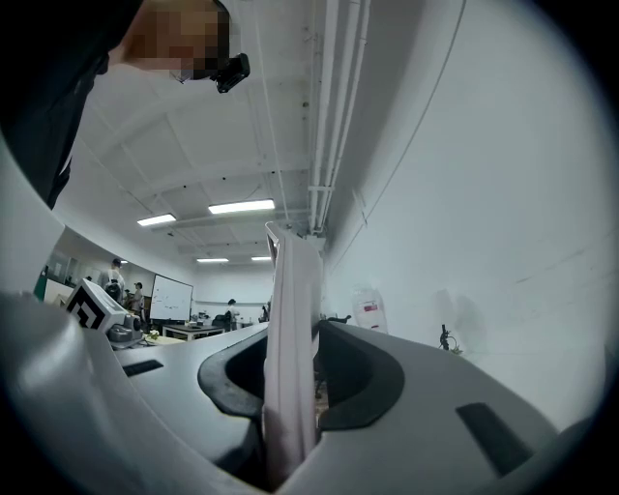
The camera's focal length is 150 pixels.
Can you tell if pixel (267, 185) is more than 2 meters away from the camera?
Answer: Yes.
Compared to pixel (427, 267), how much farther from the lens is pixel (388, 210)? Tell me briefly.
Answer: Roughly 0.46 meters farther from the camera.
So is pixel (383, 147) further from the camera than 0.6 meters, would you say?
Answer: Yes.
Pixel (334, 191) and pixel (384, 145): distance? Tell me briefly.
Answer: Somewhere around 2.26 meters.
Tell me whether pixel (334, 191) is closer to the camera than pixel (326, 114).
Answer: No.
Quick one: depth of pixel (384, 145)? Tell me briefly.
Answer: Looks like 1.21 meters.
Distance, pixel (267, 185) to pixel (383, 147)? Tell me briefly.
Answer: That's roughly 2.43 meters.
